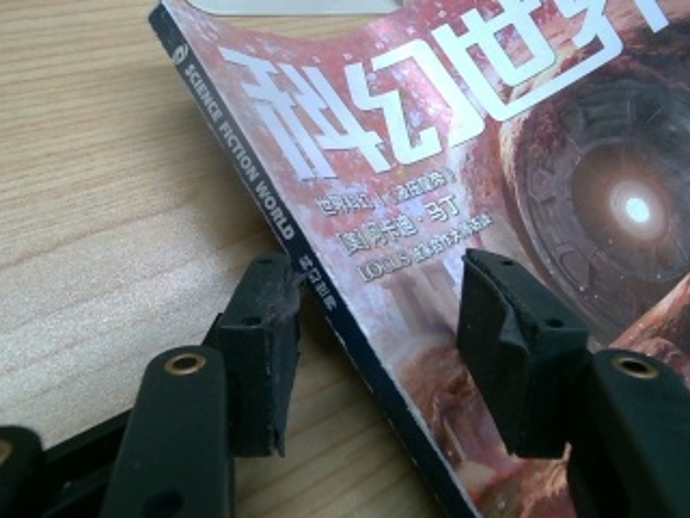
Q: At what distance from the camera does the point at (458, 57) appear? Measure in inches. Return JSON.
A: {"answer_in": 6.2}
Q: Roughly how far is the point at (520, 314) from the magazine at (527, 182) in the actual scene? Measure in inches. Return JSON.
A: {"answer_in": 3.0}
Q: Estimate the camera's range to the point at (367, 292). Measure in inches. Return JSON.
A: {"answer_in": 3.8}
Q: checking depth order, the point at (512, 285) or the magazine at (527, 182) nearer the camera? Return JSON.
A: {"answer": "point at (512, 285)"}
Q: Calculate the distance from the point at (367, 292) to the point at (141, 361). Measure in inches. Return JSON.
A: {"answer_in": 1.9}
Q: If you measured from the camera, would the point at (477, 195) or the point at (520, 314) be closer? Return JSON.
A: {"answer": "point at (520, 314)"}
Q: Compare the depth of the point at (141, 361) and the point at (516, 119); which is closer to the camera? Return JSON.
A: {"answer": "point at (141, 361)"}
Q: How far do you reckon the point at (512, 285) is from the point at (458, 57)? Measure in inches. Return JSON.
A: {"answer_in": 4.1}
